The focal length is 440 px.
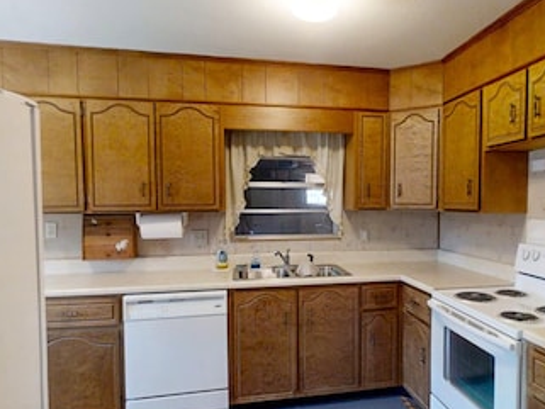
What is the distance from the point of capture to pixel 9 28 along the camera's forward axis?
2764 millimetres

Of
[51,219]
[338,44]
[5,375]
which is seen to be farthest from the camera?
[51,219]

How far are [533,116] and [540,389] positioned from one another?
4.14 ft

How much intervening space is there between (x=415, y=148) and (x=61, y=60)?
2417 millimetres

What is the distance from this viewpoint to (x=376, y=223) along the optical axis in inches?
139

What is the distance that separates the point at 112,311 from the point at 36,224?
1.74m

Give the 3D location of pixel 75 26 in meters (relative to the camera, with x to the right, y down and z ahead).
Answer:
(-1.07, -1.00, 2.68)

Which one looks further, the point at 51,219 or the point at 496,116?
the point at 51,219

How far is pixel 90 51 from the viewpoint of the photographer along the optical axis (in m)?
3.06

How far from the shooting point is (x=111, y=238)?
10.7 feet

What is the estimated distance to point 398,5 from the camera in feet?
7.13

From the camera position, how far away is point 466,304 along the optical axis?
2055 mm

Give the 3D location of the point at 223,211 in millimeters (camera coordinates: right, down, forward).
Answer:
(-336, 56, 3345)

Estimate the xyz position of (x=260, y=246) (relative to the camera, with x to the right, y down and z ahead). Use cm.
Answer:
(-7, 34, 348)

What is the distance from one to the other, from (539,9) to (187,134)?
221 cm

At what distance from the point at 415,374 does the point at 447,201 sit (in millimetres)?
1168

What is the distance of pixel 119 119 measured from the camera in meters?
3.07

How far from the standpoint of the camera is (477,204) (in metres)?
2.53

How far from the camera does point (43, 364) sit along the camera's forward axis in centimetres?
124

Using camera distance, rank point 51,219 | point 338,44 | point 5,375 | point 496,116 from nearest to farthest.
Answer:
1. point 5,375
2. point 496,116
3. point 338,44
4. point 51,219

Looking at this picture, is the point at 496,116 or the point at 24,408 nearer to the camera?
the point at 24,408

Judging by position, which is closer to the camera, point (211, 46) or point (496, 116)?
point (496, 116)

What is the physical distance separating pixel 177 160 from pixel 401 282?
5.77ft
